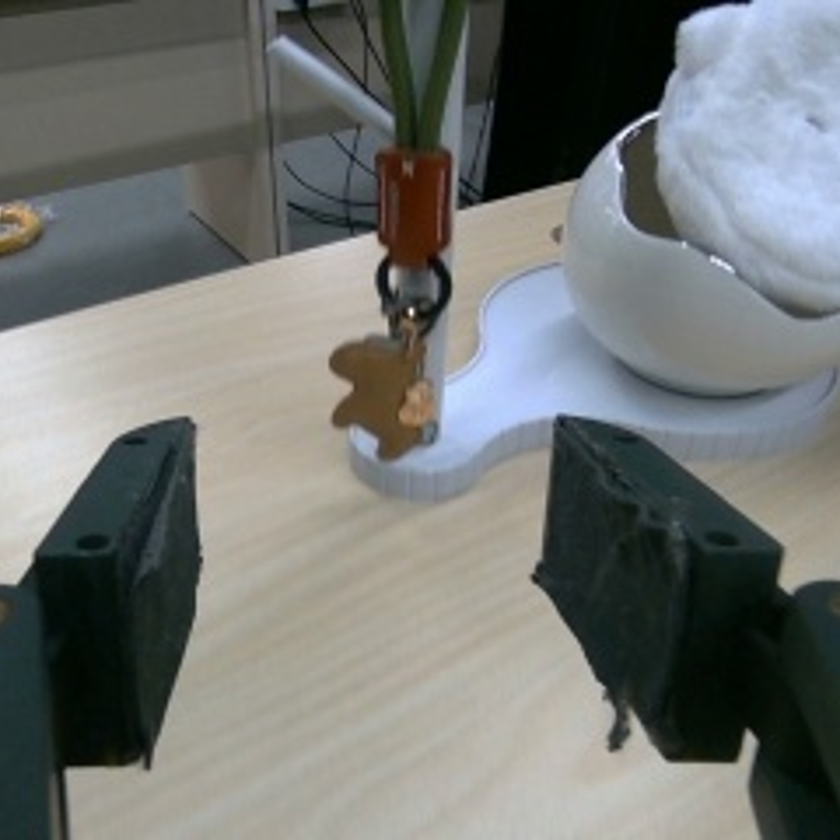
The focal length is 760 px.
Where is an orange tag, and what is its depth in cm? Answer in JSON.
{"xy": [414, 218], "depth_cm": 24.8}
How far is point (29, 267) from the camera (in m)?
1.934
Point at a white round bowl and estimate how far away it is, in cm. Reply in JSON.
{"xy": [684, 323], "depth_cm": 29.0}
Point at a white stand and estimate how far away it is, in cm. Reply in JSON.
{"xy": [544, 376], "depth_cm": 34.7}
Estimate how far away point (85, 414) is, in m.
0.362
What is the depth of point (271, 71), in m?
1.548
